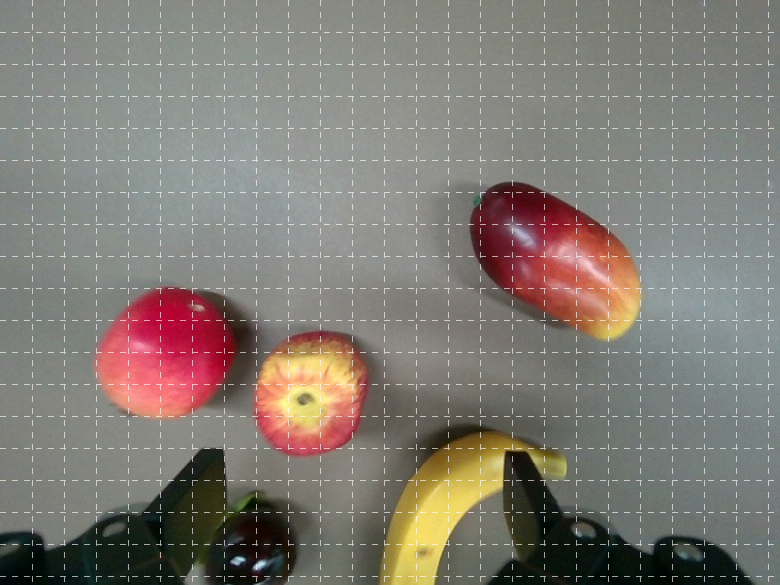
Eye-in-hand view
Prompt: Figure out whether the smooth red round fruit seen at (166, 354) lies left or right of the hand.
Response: left

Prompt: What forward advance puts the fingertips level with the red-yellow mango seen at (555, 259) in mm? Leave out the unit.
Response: 111

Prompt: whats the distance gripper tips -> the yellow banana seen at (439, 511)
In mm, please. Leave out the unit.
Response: 161

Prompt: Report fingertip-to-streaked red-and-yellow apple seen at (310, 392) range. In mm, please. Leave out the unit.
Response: 110

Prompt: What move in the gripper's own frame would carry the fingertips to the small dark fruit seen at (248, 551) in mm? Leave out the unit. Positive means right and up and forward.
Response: [-81, -109, 122]

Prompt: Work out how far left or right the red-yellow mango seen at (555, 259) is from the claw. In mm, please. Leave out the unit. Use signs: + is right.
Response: 102

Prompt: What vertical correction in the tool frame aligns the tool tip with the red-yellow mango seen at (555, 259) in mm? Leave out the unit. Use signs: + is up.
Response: 75

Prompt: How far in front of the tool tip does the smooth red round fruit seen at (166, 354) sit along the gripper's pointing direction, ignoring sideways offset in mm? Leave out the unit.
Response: 101

